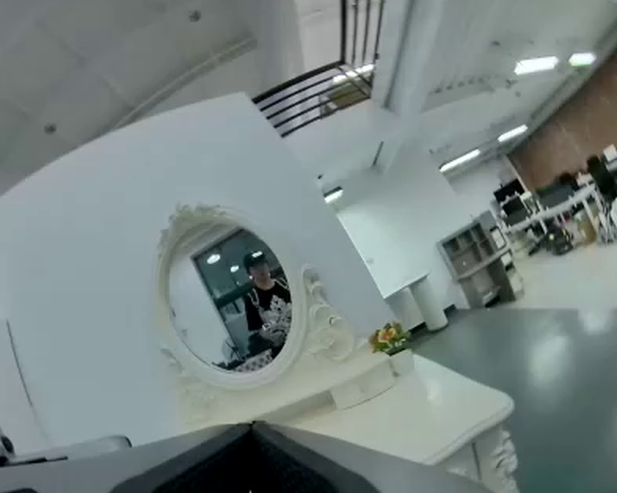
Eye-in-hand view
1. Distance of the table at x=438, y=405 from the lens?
38.3 cm
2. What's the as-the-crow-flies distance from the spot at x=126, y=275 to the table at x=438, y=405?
100.7 cm
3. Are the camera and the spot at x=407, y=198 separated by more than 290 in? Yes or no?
No
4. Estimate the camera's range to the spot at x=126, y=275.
70.6 cm
